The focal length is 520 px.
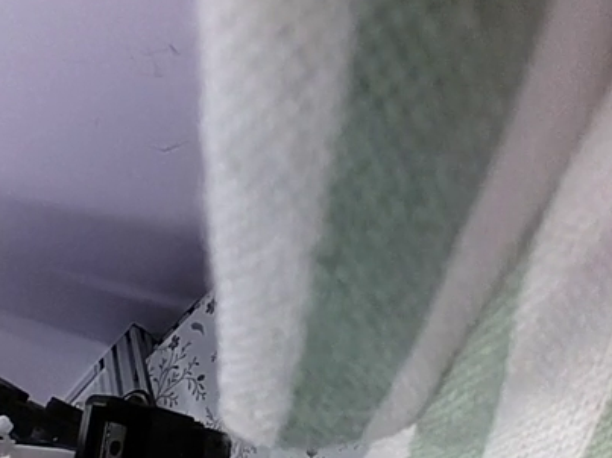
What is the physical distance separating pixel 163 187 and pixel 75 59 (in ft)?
0.589

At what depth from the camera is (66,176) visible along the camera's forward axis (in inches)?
20.97

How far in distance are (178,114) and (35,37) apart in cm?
17.8

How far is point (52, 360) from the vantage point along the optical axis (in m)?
0.646

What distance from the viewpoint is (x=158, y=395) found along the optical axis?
532 mm

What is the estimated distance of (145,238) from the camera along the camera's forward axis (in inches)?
23.82

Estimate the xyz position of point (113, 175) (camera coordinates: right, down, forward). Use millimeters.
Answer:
(-216, -62, 553)

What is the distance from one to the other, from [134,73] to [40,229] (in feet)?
0.703

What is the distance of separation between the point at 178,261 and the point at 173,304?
67mm

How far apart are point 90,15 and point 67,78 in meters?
0.069

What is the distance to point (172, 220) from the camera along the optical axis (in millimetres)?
606

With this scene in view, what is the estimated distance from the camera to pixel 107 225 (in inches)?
22.77

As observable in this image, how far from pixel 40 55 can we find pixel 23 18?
0.043 meters

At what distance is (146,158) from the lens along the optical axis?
21.97 inches

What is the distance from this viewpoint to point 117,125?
1.730 feet

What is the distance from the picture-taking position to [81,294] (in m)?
0.611

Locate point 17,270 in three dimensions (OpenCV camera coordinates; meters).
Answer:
(-0.352, 0.049, 0.564)

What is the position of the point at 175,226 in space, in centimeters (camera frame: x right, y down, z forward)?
(-15.7, -0.3, 61.1)
